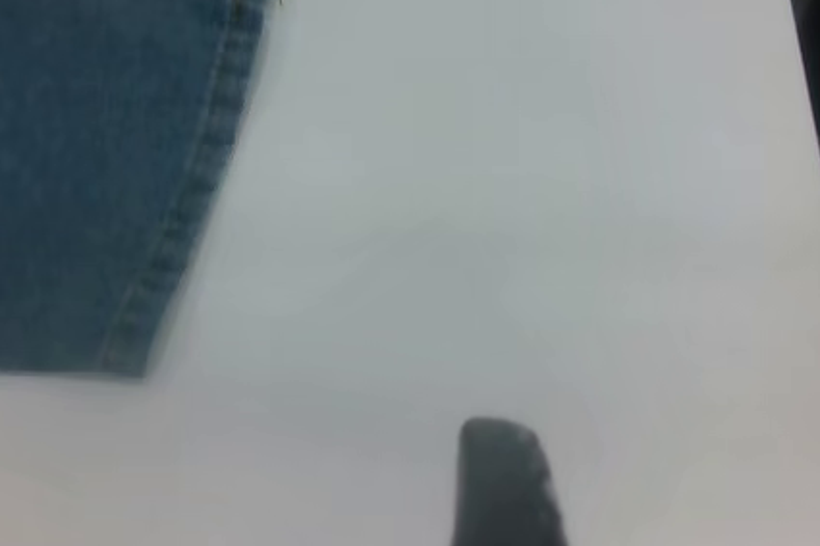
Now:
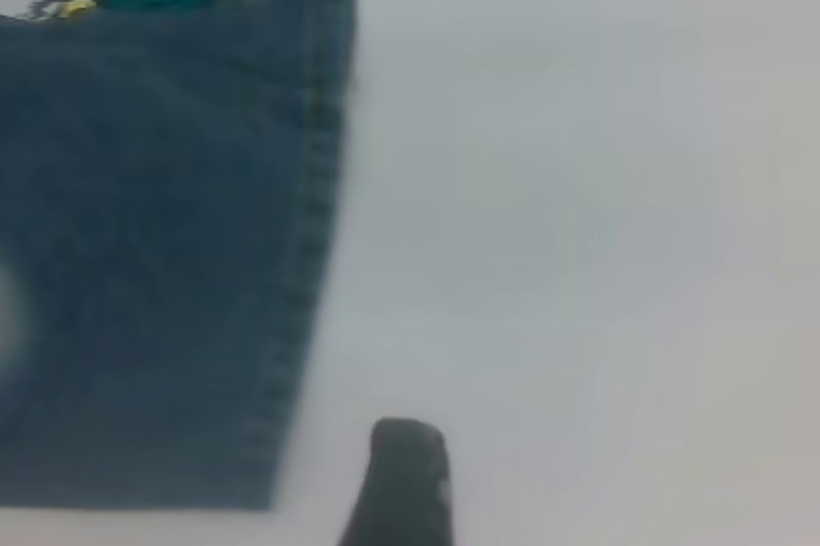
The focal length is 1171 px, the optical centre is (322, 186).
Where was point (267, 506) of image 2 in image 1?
[140, 374]
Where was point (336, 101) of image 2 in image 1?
[257, 6]
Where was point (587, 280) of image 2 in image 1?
[494, 188]
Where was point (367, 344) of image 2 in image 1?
[263, 231]
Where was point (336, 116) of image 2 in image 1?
[256, 19]
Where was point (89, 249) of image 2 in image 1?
out of view
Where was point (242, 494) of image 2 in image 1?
[115, 361]
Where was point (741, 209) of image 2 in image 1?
[653, 136]
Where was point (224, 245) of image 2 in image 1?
[125, 128]
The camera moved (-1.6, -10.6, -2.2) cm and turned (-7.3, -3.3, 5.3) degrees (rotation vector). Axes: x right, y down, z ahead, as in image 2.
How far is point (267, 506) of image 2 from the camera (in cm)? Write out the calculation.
Same point in image 1: (140, 374)
Lens distortion: small
With the camera's turn undone = (140, 374) rotated by (7.3, 3.3, -5.3) degrees = (221, 235)
Shift in y = 235 - 506 = -271 px
Pixels from centre = 235 - 186 = 49 px
Depth = (focal length * move down - pixels from centre * move ahead) / shift = (1171 * (-10.6) - 49 * (-2.2)) / (-271) = (-12412.6 - (-107.8)) / (-271) = -12304.8 / (-271) = 45.4 cm
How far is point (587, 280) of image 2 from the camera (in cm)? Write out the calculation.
Same point in image 1: (494, 188)
Lens distortion: small
With the camera's turn undone = (494, 188) rotated by (7.3, 3.3, -5.3) degrees = (558, 18)
Shift in y = 18 - 280 = -262 px
Pixels from centre = 18 - 186 = -168 px
Depth = (focal length * move down - pixels from centre * move ahead) / shift = (1171 * (-10.6) - (-168) * (-2.2)) / (-262) = (-12412.6 - 369.6) / (-262) = -12782.2 / (-262) = 48.8 cm
